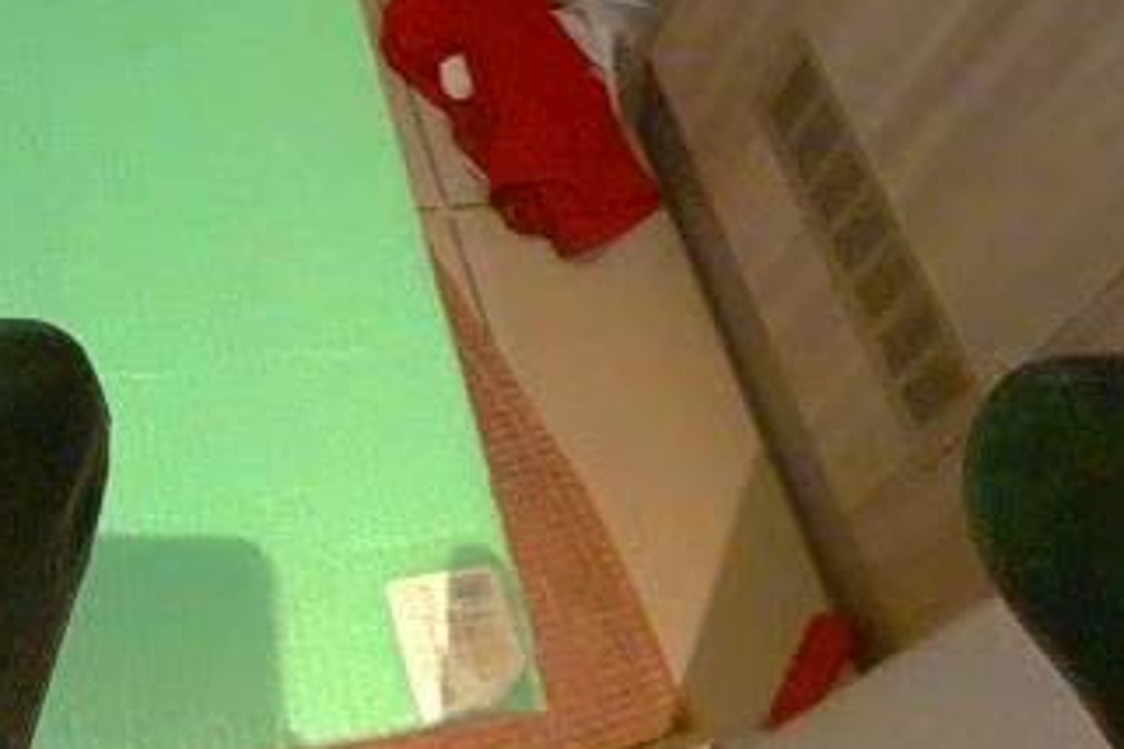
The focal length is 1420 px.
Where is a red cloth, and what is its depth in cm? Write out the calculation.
Pixel: (540, 127)
Edges: (460, 145), (581, 56)
Size in the image = √((581 - 460)² + (145 - 56)²) = 150 px
Physical size ≈ 11.2 cm
Depth = focal length · physical size / size in the image = 1420 · 11.2 / 150 = 106.0 cm
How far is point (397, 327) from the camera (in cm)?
29.8
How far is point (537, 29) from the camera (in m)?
1.02
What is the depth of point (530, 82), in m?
1.00
